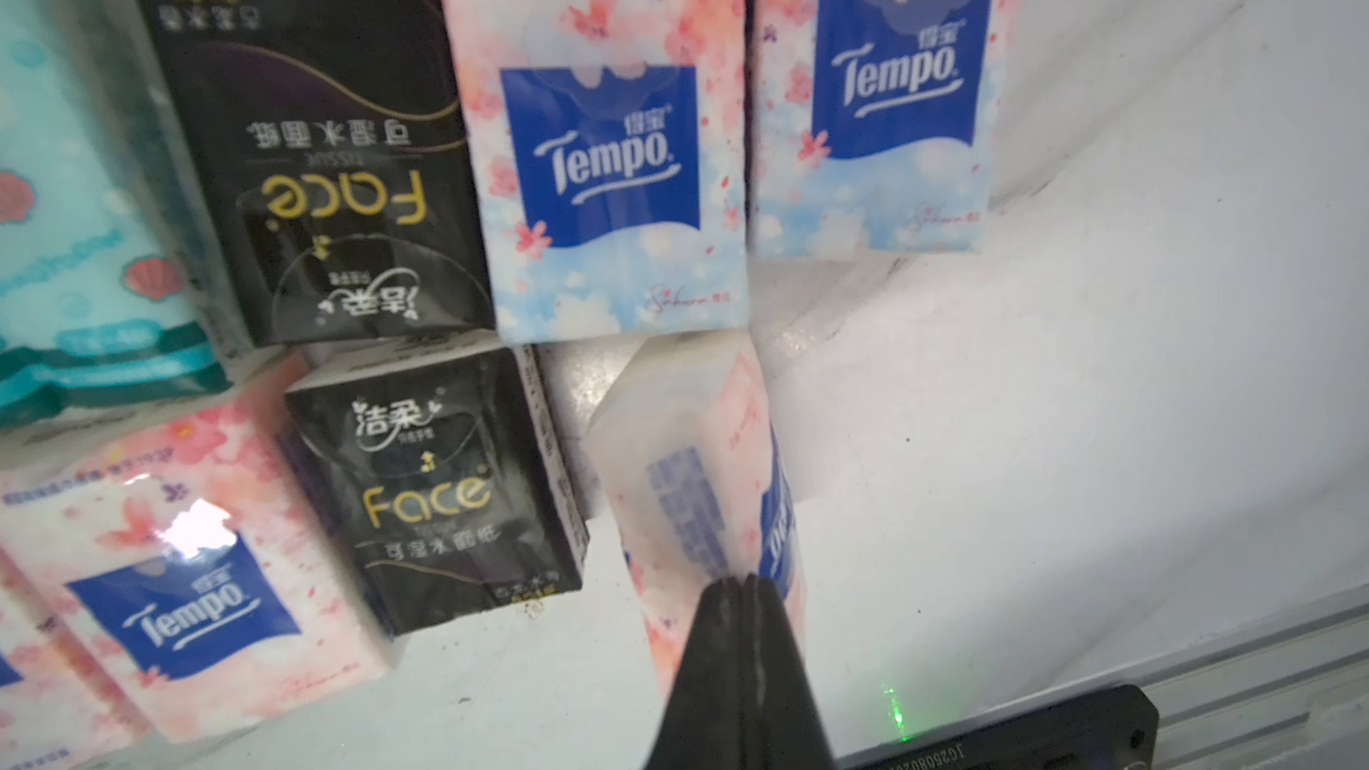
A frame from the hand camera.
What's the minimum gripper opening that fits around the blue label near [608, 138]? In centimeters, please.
3.2 centimeters

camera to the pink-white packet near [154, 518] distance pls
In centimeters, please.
10.4 centimeters

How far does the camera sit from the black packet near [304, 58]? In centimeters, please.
9.1 centimeters

